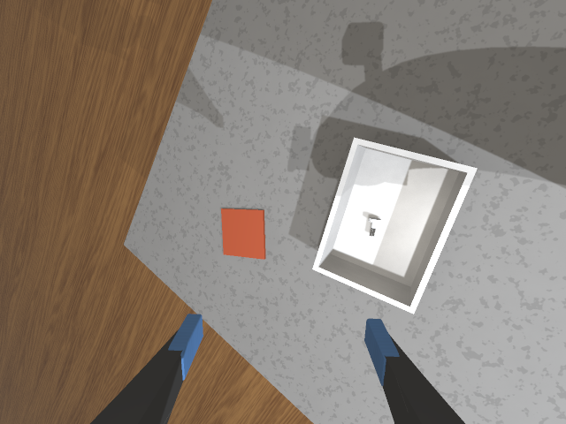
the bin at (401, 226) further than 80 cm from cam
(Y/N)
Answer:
N
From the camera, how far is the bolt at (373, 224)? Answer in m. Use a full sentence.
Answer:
Along the camera's viewing axis, the bolt at (373, 224) is 0.336 m out.
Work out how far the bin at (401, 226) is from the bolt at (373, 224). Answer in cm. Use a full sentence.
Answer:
The segment joining the bin at (401, 226) and the bolt at (373, 224) has a length of 3.2 cm.
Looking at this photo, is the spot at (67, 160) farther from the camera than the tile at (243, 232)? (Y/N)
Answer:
Y
